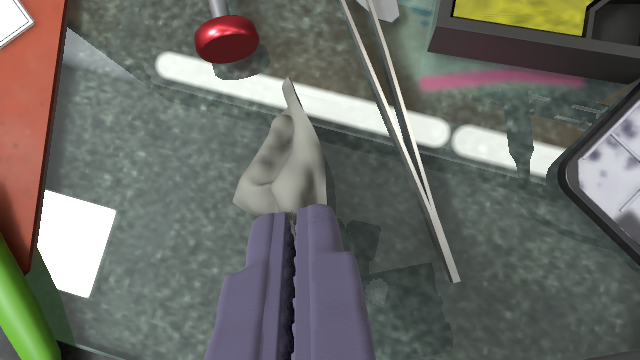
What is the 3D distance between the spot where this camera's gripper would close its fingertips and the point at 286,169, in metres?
0.021

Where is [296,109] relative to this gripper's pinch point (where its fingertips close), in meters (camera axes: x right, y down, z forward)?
(-0.001, -0.040, 0.015)

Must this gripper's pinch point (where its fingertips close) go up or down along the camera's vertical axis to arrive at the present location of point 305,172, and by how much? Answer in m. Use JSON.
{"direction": "up", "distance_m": 0.019}

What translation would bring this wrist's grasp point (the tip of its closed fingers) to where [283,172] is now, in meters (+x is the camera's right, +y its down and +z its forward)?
(-0.005, -0.020, 0.002)

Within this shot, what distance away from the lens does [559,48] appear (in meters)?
0.165

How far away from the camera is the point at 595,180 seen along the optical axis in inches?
6.69

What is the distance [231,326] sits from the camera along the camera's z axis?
102 mm

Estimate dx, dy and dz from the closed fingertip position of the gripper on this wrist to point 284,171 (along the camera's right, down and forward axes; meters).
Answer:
(-0.004, -0.020, 0.002)

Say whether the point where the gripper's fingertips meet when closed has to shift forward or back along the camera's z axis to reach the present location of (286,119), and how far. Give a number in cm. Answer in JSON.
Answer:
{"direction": "forward", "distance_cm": 3.3}

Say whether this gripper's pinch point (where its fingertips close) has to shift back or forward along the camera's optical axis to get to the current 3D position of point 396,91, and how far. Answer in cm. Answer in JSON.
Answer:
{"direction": "forward", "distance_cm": 2.8}

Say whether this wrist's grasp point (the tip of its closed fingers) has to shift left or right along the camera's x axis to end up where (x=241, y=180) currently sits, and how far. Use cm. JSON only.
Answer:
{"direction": "left", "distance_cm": 1.9}

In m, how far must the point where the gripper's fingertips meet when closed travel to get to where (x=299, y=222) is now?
0.014

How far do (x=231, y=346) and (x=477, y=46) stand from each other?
5.17 inches

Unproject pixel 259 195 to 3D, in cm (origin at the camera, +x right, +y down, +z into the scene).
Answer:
(-1.9, 0.5, 16.3)

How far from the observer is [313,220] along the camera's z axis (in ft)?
0.448

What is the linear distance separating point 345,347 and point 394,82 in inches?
4.42

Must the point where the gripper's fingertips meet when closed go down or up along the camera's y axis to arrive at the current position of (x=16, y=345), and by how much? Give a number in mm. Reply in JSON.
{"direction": "down", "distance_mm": 40}

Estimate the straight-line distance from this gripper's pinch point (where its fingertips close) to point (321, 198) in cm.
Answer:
1.5

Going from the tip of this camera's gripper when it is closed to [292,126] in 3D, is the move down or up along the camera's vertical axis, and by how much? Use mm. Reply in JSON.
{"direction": "up", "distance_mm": 36}

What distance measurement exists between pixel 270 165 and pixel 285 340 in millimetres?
78
